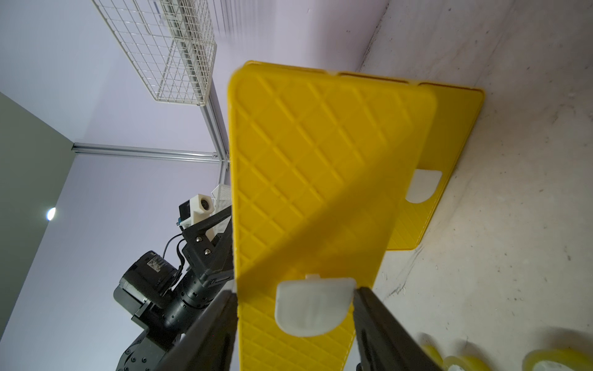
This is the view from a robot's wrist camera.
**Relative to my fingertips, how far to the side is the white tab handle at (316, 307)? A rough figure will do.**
Right: 10 mm

